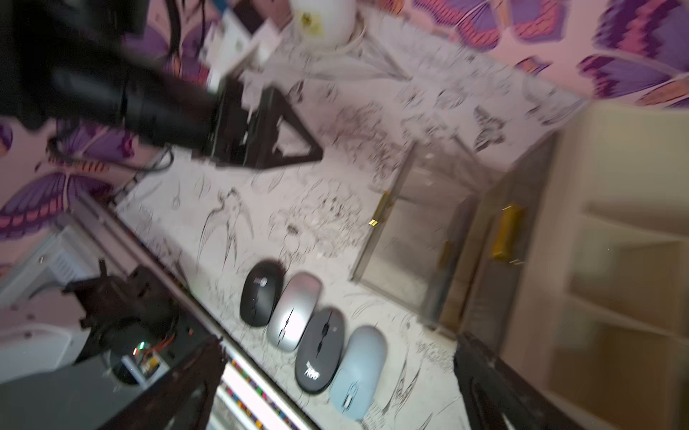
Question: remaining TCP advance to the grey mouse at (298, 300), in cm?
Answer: 21.9

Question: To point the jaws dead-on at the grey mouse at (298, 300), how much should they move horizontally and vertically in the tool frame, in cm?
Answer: left: 6.6, then down: 20.1

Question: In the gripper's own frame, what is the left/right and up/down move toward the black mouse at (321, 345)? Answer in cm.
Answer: left: 2.7, then down: 23.5

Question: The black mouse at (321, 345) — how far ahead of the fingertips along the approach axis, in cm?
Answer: 17.2

